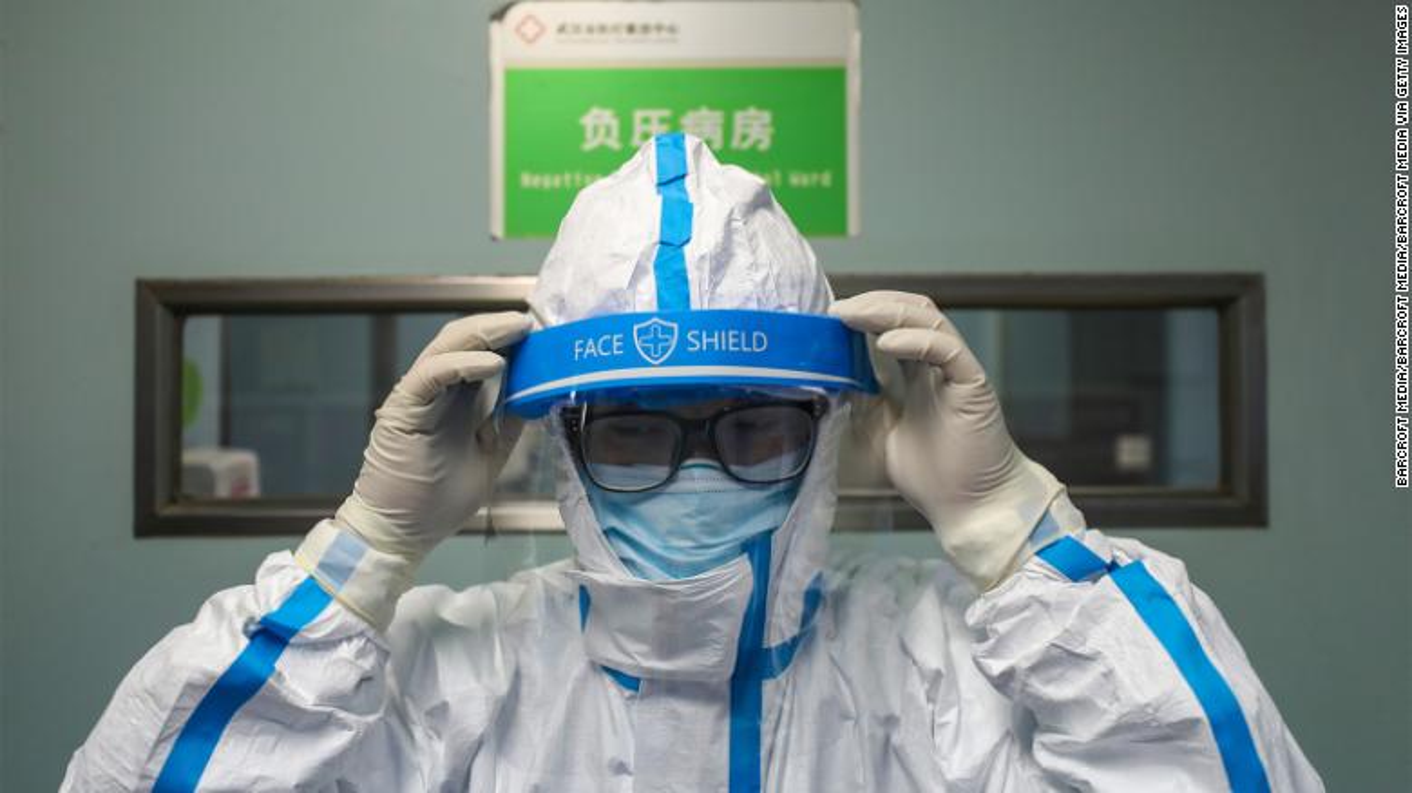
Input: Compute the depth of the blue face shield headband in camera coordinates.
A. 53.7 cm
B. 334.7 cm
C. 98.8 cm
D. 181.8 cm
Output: A. 53.7 cm
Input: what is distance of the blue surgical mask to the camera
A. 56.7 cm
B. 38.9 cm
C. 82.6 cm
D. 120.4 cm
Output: A. 56.7 cm
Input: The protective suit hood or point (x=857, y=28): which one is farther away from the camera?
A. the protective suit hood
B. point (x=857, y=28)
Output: B. point (x=857, y=28)
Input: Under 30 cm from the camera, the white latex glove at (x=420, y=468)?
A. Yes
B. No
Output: B. No
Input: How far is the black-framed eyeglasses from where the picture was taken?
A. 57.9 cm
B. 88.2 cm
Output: A. 57.9 cm
